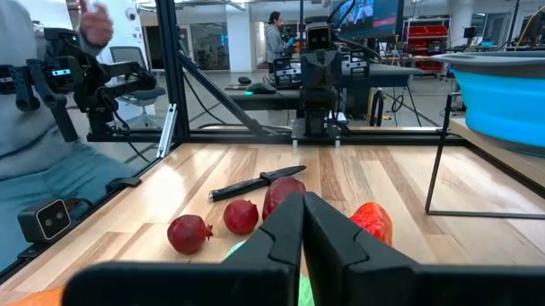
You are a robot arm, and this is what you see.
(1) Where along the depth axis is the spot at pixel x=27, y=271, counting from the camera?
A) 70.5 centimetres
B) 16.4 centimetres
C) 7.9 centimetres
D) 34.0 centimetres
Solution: D) 34.0 centimetres
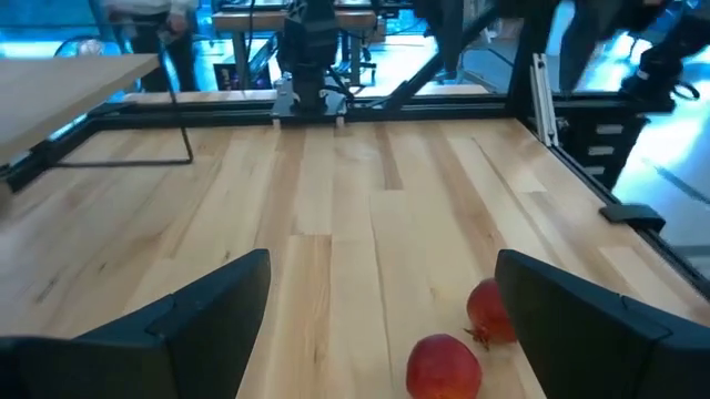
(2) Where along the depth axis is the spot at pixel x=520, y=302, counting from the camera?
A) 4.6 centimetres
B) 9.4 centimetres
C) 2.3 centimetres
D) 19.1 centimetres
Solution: B) 9.4 centimetres
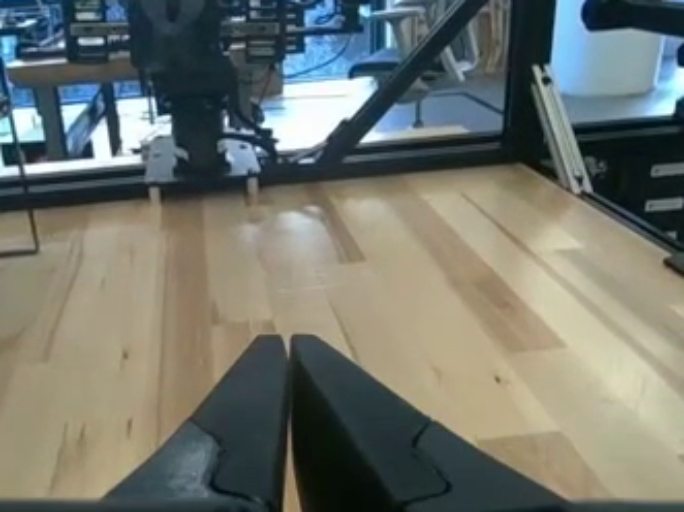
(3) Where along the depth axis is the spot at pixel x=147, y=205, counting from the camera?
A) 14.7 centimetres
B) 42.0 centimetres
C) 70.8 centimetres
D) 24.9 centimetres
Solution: C) 70.8 centimetres
